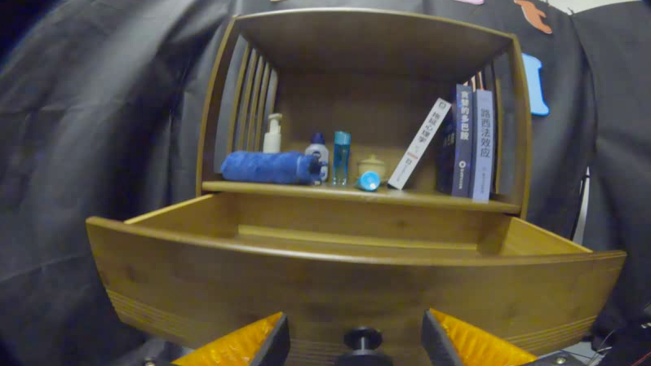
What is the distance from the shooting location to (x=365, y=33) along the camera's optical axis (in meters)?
0.479

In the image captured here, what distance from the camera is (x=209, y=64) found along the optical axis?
774 mm

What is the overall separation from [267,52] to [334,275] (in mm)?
653

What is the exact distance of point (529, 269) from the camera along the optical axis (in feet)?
0.401

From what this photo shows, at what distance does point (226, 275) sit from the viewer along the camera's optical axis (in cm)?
14.1

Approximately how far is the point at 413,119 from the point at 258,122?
1.363 feet

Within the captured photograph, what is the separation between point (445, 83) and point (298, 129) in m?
0.453

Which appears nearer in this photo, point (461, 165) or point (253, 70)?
point (461, 165)

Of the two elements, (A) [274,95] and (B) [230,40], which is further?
(A) [274,95]

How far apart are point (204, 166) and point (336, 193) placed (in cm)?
22.3

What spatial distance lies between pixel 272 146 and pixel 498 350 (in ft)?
2.077

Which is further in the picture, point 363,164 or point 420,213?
point 363,164

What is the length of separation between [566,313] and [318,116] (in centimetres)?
73.0

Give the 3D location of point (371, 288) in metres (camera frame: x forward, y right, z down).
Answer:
(0.132, 0.024, 0.065)

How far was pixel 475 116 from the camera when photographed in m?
0.460

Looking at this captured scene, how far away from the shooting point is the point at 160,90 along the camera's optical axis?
65.6 cm

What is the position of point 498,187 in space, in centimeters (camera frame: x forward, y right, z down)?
(44.0, 33.2, 0.1)

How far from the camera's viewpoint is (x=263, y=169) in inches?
17.54

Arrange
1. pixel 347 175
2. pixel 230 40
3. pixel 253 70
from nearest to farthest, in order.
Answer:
pixel 230 40, pixel 253 70, pixel 347 175

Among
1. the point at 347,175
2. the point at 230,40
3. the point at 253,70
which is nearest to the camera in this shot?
the point at 230,40

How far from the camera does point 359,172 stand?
635 millimetres

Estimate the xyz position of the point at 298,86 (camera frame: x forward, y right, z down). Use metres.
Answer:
(0.744, -0.087, -0.327)

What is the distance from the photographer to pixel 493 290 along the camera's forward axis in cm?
12.5
